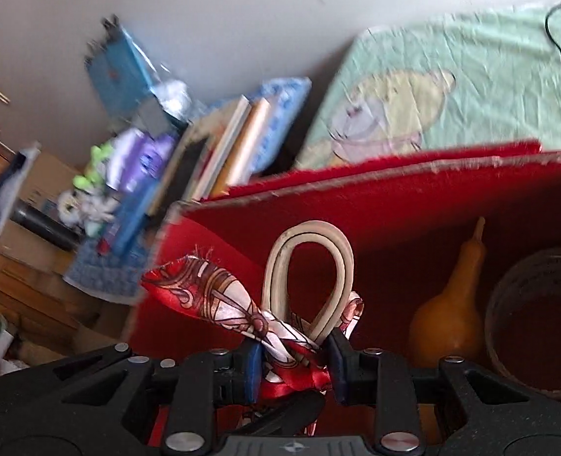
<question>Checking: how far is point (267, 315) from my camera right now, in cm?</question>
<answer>12.1 cm.</answer>
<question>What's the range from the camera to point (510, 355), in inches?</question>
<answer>7.5 in.</answer>
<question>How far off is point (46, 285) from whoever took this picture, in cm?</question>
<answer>104.4 cm.</answer>
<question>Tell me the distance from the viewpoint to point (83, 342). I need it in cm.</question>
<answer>211.0 cm.</answer>
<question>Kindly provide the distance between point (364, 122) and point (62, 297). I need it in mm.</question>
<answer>1107 mm.</answer>
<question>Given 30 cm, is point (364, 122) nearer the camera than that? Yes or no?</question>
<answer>No.</answer>
